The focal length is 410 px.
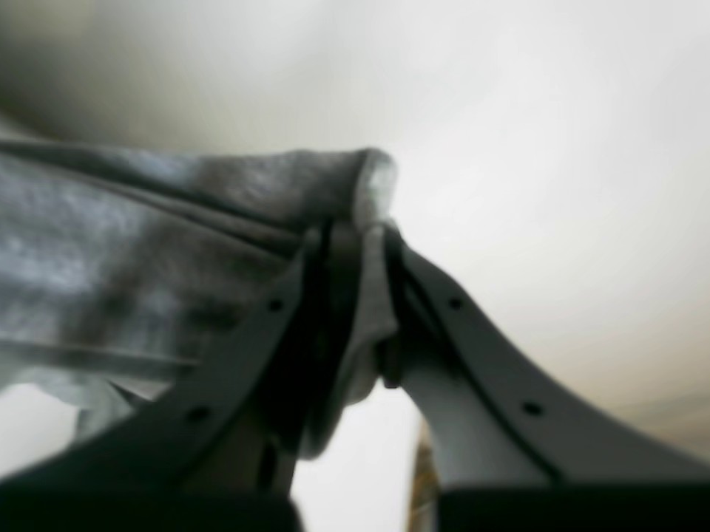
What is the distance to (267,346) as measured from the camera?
72 mm

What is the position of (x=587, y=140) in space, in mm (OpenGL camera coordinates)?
(255, 138, -436)

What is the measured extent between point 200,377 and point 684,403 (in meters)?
1.21

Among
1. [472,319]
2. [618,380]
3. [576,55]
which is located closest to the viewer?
[472,319]

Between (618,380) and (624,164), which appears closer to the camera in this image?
(624,164)

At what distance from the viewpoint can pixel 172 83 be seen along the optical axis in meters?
0.43

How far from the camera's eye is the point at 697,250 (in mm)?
543

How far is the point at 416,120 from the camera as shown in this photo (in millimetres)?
437

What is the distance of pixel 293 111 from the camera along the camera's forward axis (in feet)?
1.46

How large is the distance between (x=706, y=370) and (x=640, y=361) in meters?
0.15

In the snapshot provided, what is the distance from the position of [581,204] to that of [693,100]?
14.9 centimetres

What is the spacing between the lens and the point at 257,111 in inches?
17.69

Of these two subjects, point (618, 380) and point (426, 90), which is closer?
point (426, 90)

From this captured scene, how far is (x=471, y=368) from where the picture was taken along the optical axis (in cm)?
6.6

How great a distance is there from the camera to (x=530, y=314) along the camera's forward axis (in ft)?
2.27

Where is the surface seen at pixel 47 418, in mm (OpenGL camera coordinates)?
(-316, -157, -423)

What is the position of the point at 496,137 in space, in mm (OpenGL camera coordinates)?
(157, 142, -443)

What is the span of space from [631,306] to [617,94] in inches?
15.75

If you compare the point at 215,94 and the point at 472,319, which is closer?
the point at 472,319

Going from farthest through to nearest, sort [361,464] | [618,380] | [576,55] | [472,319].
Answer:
[618,380] > [361,464] > [576,55] > [472,319]

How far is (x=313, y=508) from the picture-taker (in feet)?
1.78

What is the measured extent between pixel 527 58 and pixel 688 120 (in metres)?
0.19
